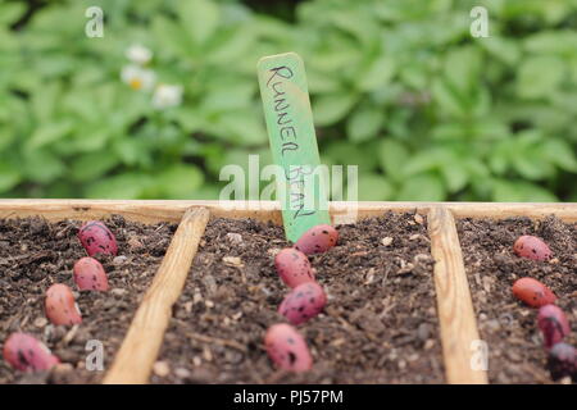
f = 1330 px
Say how far the speckled seed at (287, 349) is from the spot at pixel (369, 249). (in millimeters) Reply in plain English.
distance from the speckled seed at (287, 349) to the spot at pixel (369, 249) is roughly 111mm

Depth-wise, the spot at pixel (407, 221) or the wooden divider strip at (158, 304): which comes first? Reply in plain English.
Of the spot at pixel (407, 221) and the wooden divider strip at (158, 304), the shallower in depth is the wooden divider strip at (158, 304).

Which is the far one, the plastic plant marker at (292, 144) or the blurred green leaf at (540, 76)? Reply in plain English.
Between the plastic plant marker at (292, 144) and the blurred green leaf at (540, 76), the one lying at greater depth is the blurred green leaf.

Depth estimate for the spot at pixel (398, 147), please. (in millimeters) Reply in plain English.
The spot at pixel (398, 147) lies at roughly 1030mm from the camera.

Let me know the depth of the speckled seed at (287, 349). (in millimeters) Reply in plain English.
The distance from the camera to the speckled seed at (287, 349) is 536mm.

